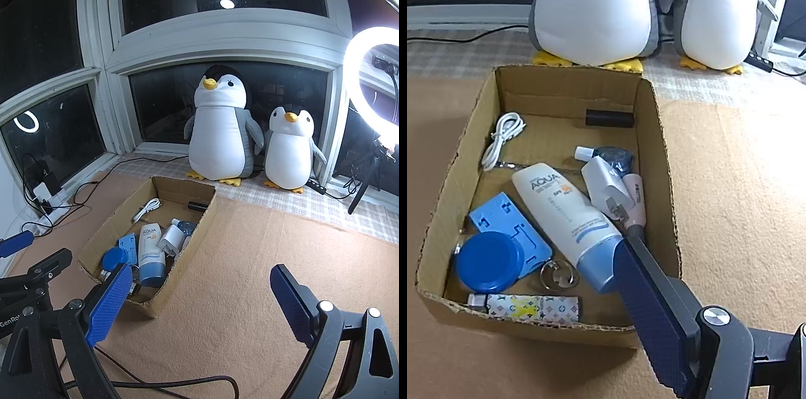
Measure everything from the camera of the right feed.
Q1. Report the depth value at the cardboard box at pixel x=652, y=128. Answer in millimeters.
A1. Somewhere near 348 millimeters.

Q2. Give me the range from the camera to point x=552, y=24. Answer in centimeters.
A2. Somewhere near 43.7 centimeters.

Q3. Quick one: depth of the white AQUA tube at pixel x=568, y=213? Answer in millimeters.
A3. The white AQUA tube at pixel x=568, y=213 sits about 294 millimeters away.

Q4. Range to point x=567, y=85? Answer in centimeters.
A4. Estimated at 38.3 centimeters.

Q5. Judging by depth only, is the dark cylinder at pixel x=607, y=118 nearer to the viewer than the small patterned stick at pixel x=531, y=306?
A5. nope

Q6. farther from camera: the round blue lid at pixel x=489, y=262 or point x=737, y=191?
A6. Point x=737, y=191 is the more distant one.

